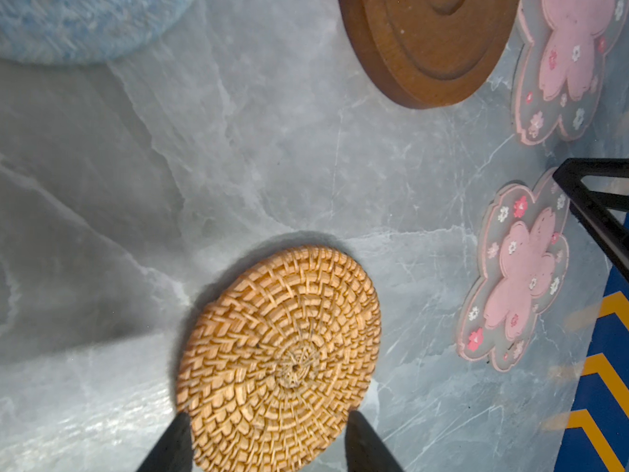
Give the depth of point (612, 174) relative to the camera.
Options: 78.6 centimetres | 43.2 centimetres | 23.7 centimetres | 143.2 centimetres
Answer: 23.7 centimetres
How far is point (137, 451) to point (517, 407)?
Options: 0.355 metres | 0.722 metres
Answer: 0.355 metres
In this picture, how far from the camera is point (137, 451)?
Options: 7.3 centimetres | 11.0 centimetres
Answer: 11.0 centimetres
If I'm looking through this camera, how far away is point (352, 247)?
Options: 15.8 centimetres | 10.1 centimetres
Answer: 15.8 centimetres
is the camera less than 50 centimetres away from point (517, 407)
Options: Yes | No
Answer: Yes
